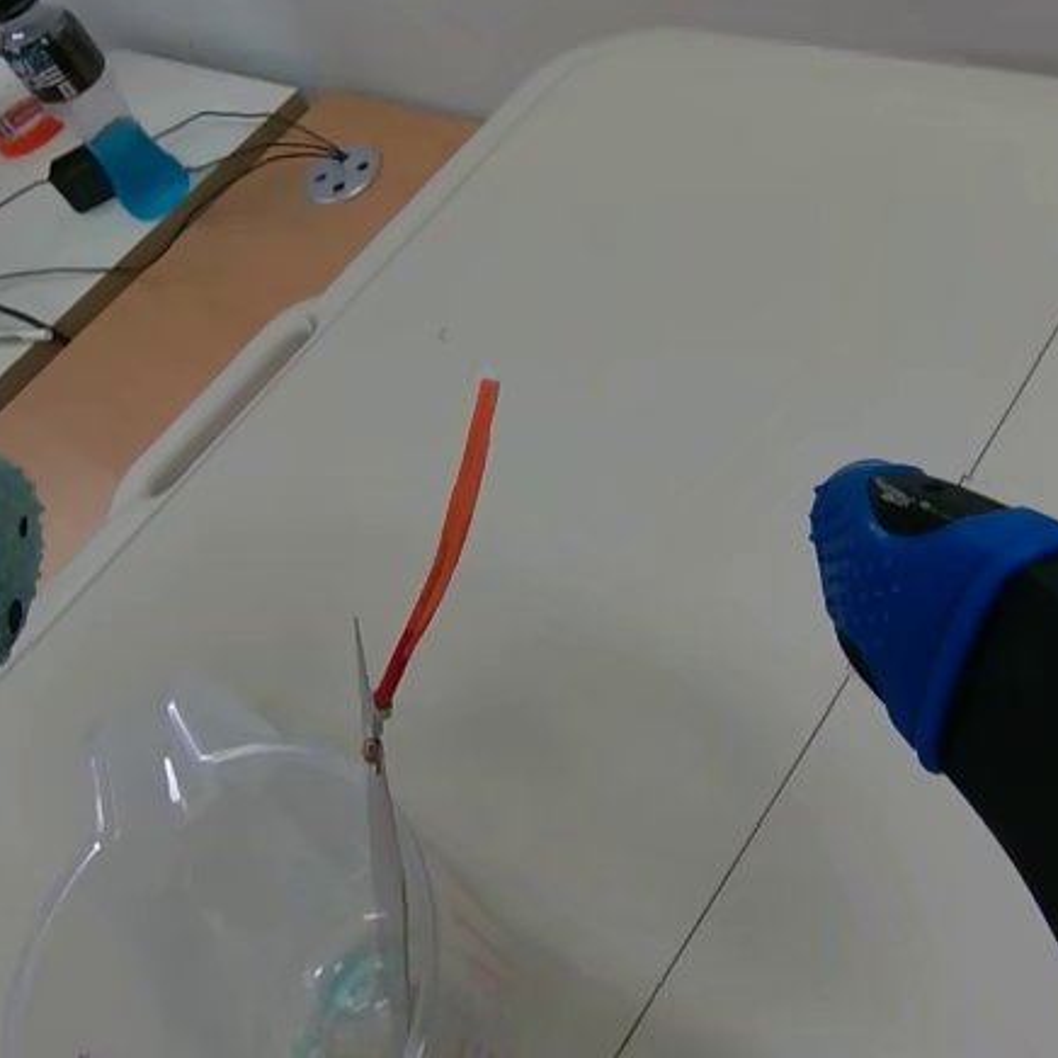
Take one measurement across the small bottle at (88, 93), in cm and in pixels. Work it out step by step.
Physical size ≈ 5.8 cm
Endpoints: (59, 115), (111, 76)
Apparent size = sqrt((111 - 59)^2 + (115 - 76)^2) = 65 px
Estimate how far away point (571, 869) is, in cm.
26.2
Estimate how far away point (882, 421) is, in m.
0.314
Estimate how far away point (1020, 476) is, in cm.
28.9
